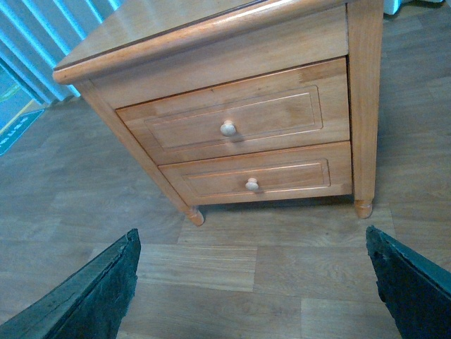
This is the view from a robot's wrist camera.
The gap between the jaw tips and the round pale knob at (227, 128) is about 14.1 in.
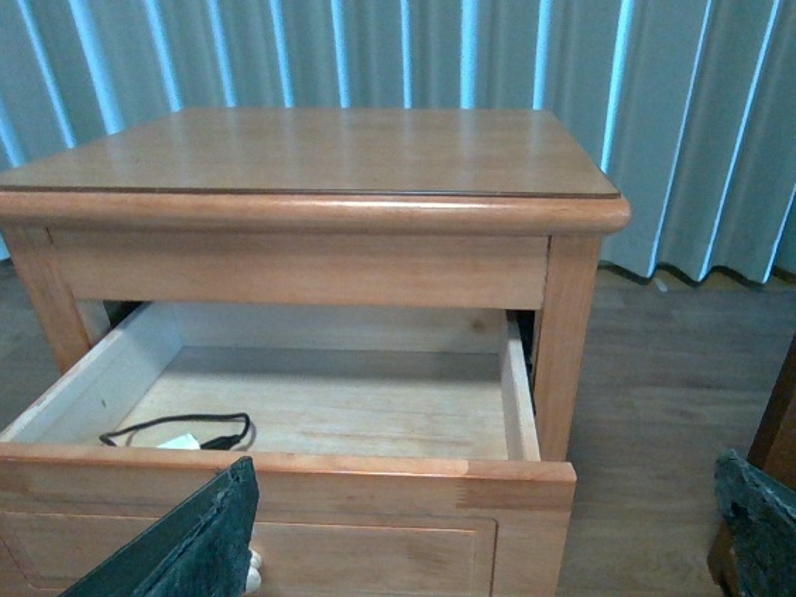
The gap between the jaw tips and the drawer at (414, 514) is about 8.4 in.
